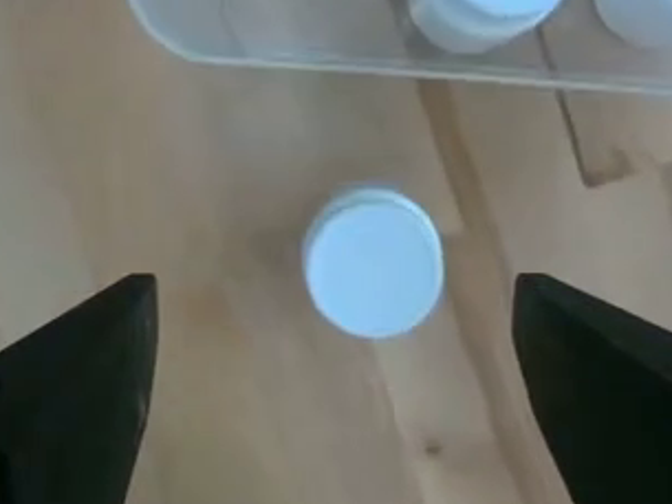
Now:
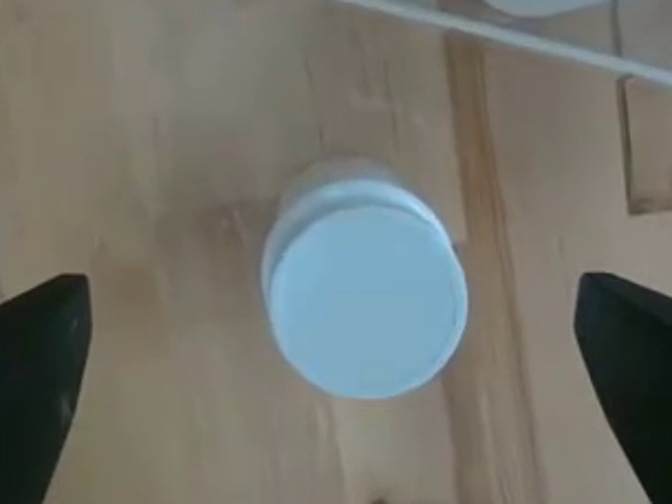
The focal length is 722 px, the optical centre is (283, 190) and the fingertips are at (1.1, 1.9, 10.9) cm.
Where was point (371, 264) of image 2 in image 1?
[375, 244]
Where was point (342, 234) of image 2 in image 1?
[348, 228]
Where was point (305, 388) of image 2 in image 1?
[357, 357]
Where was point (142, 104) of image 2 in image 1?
[200, 164]
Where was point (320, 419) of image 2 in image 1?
[374, 386]
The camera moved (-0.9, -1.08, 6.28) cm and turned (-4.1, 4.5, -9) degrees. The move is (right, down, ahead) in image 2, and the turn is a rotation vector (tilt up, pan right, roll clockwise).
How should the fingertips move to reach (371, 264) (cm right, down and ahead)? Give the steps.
Same point in image 1: (375, 244)
Lens distortion: small
With the camera's turn undone = (375, 244) rotated by (4.1, -4.5, 9) degrees = (312, 201)
Parallax in y = 201 - 264 = -63 px
Pixels from centre = 201 - 190 = 11 px
Depth = (focal length * move down - pixels from centre * move ahead) / parallax = (722 * (-1.08) - 11 * 6.28) / (-63) = (-779.76 - 69.08) / (-63) = -848.84 / (-63) = 13.5 cm
Right of the camera = (x - centre x) * depth / focal length = (371 - 283) * 13.5 / 722 = 1.6 cm
Down from the camera = (y - centre y) * depth / focal length = (264 - 190) * 13.5 / 722 = 1.4 cm
From the fingertips = (right, down, depth) - fingertips = (1.6, 1.4, 13.5) - (1.1, 1.9, 10.9) = (0.5, -0.5, 2.6) cm
Would the fingertips close on that exact spot? no
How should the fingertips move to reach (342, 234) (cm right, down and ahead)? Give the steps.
Same point in image 1: (348, 228)
Lens distortion: small
With the camera's turn undone = (348, 228) rotated by (4.1, -4.5, 9) degrees = (289, 182)
Parallax in x = 289 - 342 = -53 px
Pixels from centre = 289 - 283 = 6 px
Depth = (focal length * move right - pixels from centre * move ahead) / parallax = (722 * (-0.9) - 6 * 6.28) / (-53) = (-649.8 - 37.68) / (-53) = -687.48 / (-53) = 13.0 cm
Right of the camera = (x - centre x) * depth / focal length = (342 - 283) * 13.0 / 722 = 1.1 cm
Down from the camera = (y - centre y) * depth / focal length = (234 - 190) * 13.0 / 722 = 0.8 cm
From the fingertips = (right, down, depth) - fingertips = (1.1, 0.8, 13.0) - (1.1, 1.9, 10.9) = (0.0, -1.1, 2.1) cm
Would the fingertips close on that exact spot? no
